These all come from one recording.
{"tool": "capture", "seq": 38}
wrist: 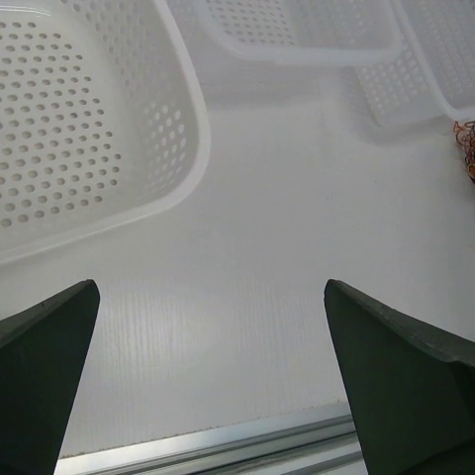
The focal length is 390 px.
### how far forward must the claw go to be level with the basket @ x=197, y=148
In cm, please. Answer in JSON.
{"estimate_cm": 15.3}

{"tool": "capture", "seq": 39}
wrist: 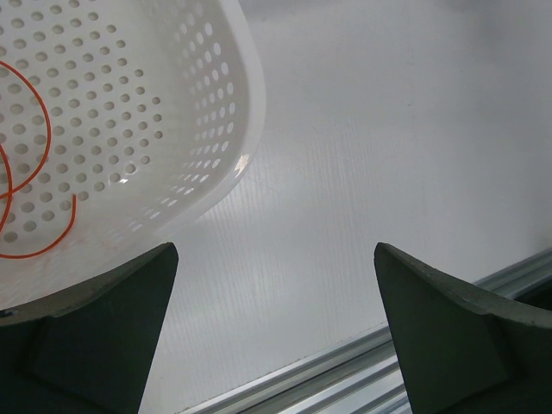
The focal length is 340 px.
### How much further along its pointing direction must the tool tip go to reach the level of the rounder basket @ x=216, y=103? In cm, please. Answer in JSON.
{"estimate_cm": 11.2}

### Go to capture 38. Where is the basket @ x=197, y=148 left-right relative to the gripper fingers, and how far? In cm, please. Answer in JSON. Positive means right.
{"right_cm": -0.4}

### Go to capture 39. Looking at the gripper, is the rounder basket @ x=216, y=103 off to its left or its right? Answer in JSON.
{"estimate": "left"}

